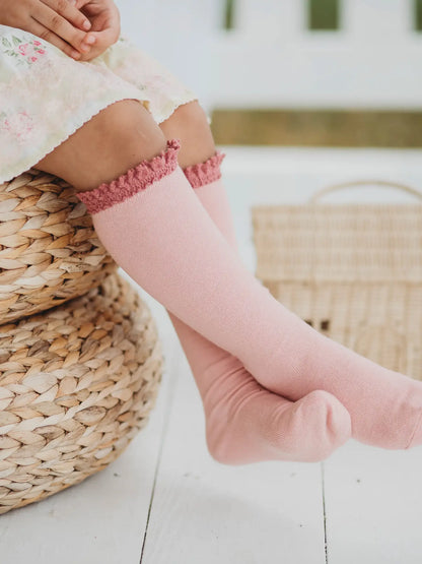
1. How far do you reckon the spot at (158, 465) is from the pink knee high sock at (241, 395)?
0.21 metres.
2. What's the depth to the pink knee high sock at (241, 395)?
1.28 metres.
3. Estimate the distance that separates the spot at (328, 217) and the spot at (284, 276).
0.11 metres.
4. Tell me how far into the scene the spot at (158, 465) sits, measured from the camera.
1.44 metres.
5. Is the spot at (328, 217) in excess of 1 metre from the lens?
Yes.
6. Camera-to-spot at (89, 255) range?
1.31 metres.
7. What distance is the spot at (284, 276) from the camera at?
1.56 metres.
